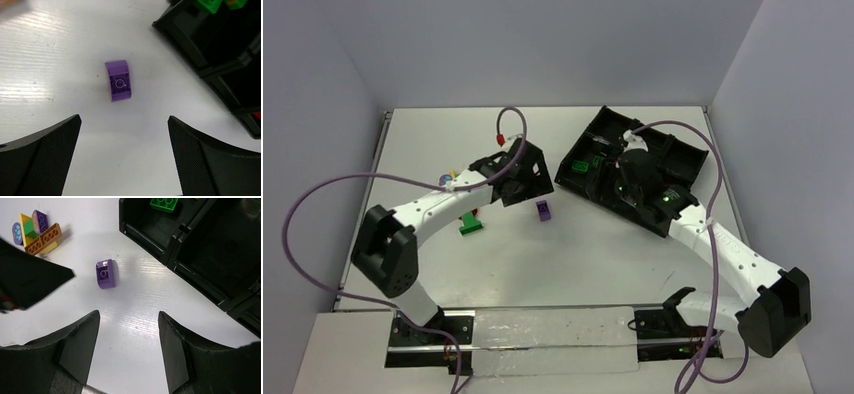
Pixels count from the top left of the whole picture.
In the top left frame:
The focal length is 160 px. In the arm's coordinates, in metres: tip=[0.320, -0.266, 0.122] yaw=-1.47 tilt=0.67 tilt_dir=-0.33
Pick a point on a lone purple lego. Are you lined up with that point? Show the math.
Lone purple lego: pixel (118, 80)
Spot straight below the gripper: (103, 90)
Gap right in the picture ≈ 0.019 m
Gap up in the picture ≈ 0.020 m
Picture right, in the arm's axes = (cos(yaw), sin(yaw)) = (cos(-1.47), sin(-1.47)) = (0.101, -0.995)
Picture up, in the arm's axes = (-sin(yaw), cos(yaw)) = (0.995, 0.101)
Move = gap right × picture right + gap up × picture up = 0.019 × (0.101, -0.995) + 0.020 × (0.995, 0.101) = (0.022, -0.017) m
Target = tip + move = (0.320, -0.266) + (0.022, -0.017) = (0.342, -0.283) m
Distance to move = √(0.022² + (-0.017)²) = 0.028 m
Lined up (within 0.02 m)? 0.028 ≥ 0.02, so no
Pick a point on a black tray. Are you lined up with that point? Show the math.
Black tray: pixel (183, 36)
Spot straight below the gripper: (103, 90)
Gap right in the picture ≈ 0.107 m
Gap up in the picture ≈ 0.082 m
Picture right, in the arm's axes = (cos(yaw), sin(yaw)) = (cos(-1.47), sin(-1.47)) = (0.101, -0.995)
Picture up, in the arm's axes = (-sin(yaw), cos(yaw)) = (0.995, 0.101)
Move = gap right × picture right + gap up × picture up = 0.107 × (0.101, -0.995) + 0.082 × (0.995, 0.101) = (0.092, -0.098) m
Target = tip + move = (0.320, -0.266) + (0.092, -0.098) = (0.412, -0.364) m
Distance to move = √(0.092² + (-0.098)²) = 0.134 m
Lined up (within 0.02 m)? 0.134 ≥ 0.02, so no
